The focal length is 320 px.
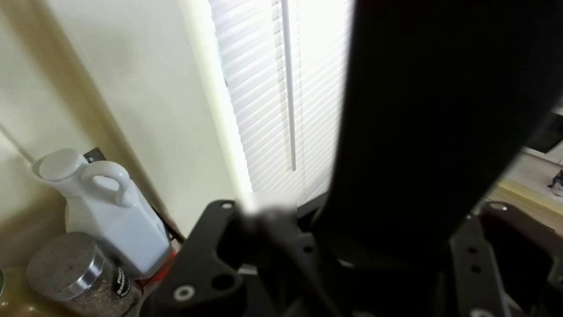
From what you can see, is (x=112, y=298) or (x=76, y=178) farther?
(x=112, y=298)

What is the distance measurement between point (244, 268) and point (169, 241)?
22.3 cm

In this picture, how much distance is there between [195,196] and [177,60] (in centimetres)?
15.5

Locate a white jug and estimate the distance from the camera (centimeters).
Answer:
(116, 217), 24.4 centimeters

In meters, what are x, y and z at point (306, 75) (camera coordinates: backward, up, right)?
(-0.606, 0.157, 0.041)

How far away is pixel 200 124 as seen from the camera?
321 mm

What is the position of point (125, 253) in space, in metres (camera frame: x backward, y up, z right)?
(-0.260, -0.076, -0.128)

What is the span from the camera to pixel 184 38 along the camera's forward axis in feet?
0.868

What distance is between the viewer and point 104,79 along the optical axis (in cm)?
23.0

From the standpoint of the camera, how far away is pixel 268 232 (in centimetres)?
11.3

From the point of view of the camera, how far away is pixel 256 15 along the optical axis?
1.448 ft

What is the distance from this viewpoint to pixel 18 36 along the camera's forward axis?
0.197 m

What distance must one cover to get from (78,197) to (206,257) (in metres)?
0.177

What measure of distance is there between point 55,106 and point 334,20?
497 millimetres

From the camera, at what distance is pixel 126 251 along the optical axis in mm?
259

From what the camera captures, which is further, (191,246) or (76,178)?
(76,178)

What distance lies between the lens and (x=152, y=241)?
28.6cm

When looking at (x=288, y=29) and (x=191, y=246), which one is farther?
(x=288, y=29)
